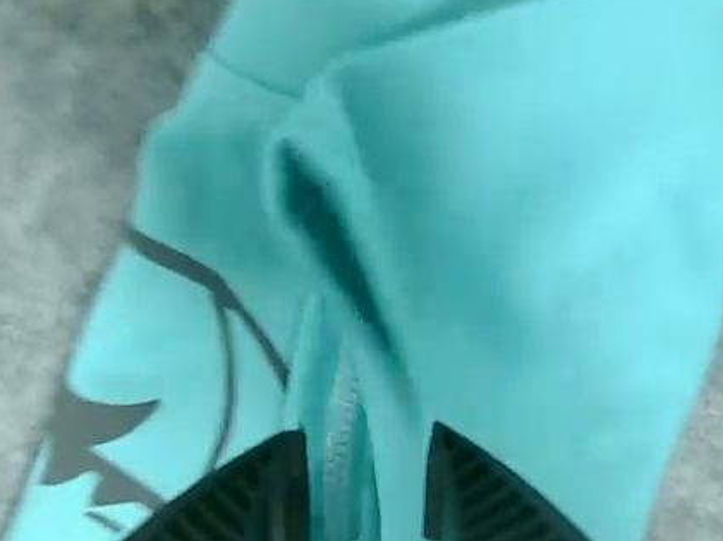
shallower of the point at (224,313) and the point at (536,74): the point at (536,74)
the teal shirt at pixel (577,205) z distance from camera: 14 cm
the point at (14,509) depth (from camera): 18 cm
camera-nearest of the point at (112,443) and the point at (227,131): the point at (227,131)
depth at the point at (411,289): 15 cm
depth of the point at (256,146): 15 cm
